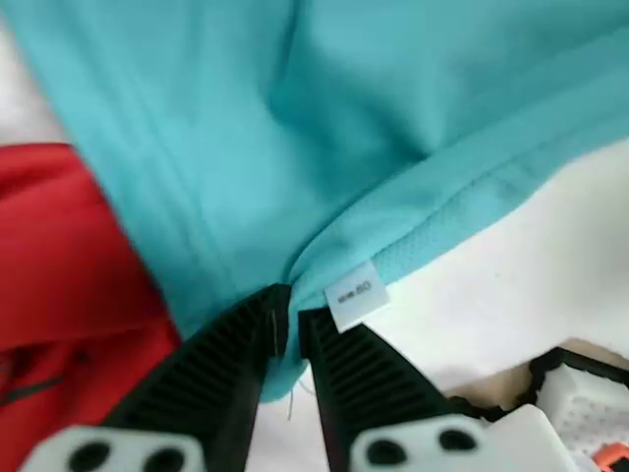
> Is the point at (457, 253) at less than 30 centimetres from the camera?
Yes
> How far into the scene is the point at (190, 125), counting from the camera?
The camera is separated from the point at (190, 125) by 12.3 centimetres.
> How far back from the lens is the point at (196, 413)?
Measured from the camera, the point at (196, 413) is 8.3 centimetres away.
> Please estimate how far the point at (176, 154) lies from the point at (196, 413).
The point at (176, 154) and the point at (196, 413) are 7.2 centimetres apart.
> Please report the distance between the lens and the point at (596, 270).
The estimated depth of the point at (596, 270) from the camera is 18.7 centimetres.
